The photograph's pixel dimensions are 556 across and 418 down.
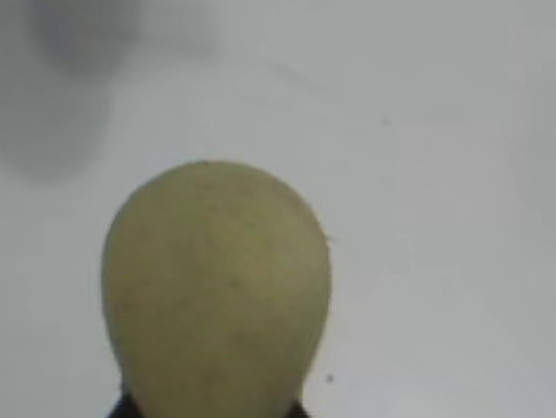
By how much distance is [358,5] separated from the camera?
1.092 ft

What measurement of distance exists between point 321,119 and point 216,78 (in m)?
0.05

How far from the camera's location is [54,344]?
0.31m

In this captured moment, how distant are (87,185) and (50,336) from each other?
0.203 feet

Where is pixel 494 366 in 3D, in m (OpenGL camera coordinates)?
(0.086, -0.063, -0.331)

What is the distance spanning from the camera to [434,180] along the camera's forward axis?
0.33m

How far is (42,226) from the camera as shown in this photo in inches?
12.25

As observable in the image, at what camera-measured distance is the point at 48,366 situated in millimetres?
308

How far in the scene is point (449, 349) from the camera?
329 millimetres

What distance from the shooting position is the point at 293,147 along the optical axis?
0.33 metres

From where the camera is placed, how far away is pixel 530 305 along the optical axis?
335 mm

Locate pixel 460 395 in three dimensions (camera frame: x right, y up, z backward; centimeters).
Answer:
(7.2, -7.4, -32.9)

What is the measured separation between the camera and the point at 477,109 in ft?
1.11

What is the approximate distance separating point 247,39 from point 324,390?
14.6 cm

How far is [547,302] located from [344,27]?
139mm

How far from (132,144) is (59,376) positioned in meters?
0.10

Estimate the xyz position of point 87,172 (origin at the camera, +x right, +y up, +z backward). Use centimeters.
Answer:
(-7.7, 1.5, -31.5)
